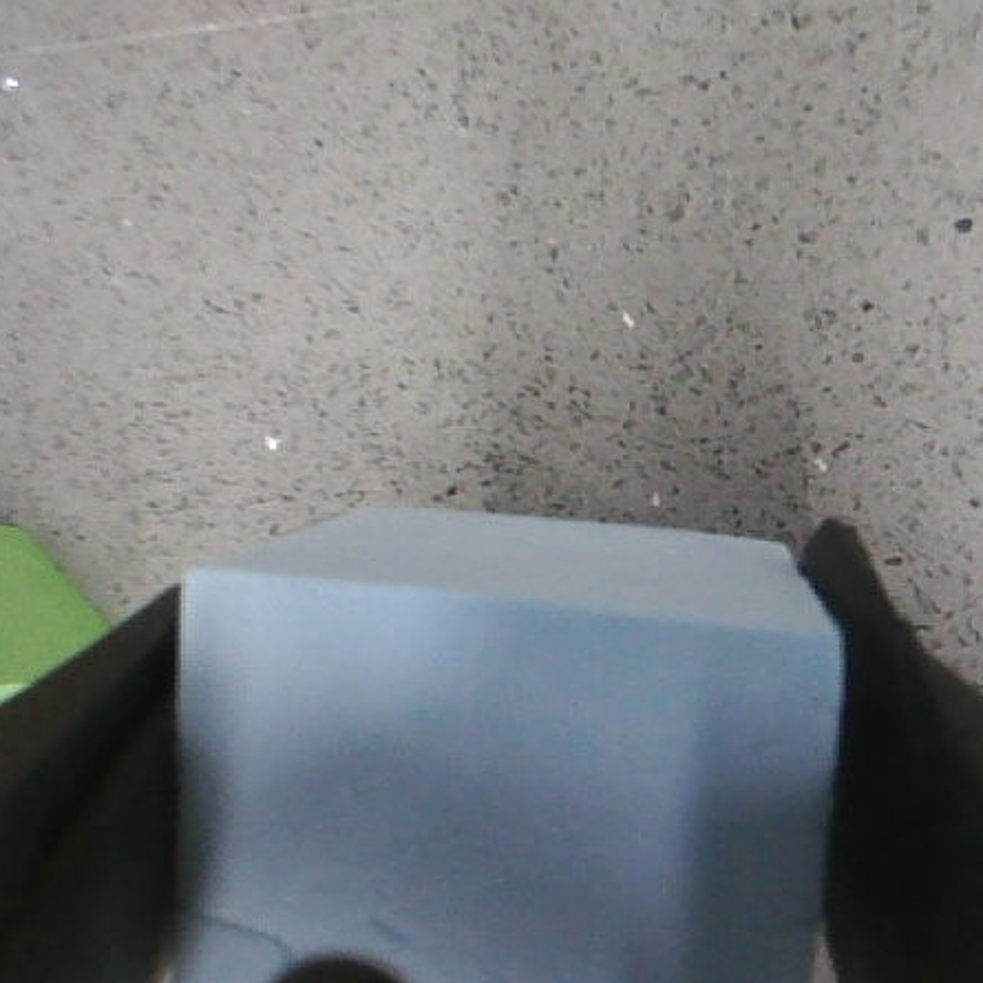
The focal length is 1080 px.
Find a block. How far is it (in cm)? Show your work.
Position in the image: (506, 758)
Opposite edges: (182, 756), (833, 756)
Apparent span = 833 − 182 = 651 px
Physical span ≈ 5.5 cm
Distance from the camera = focal length × physical span / apparent span = 1080 × 5.5 / 651 = 9.1 cm
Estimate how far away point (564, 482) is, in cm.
23.3
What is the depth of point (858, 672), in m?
0.102
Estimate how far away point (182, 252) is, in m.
0.282
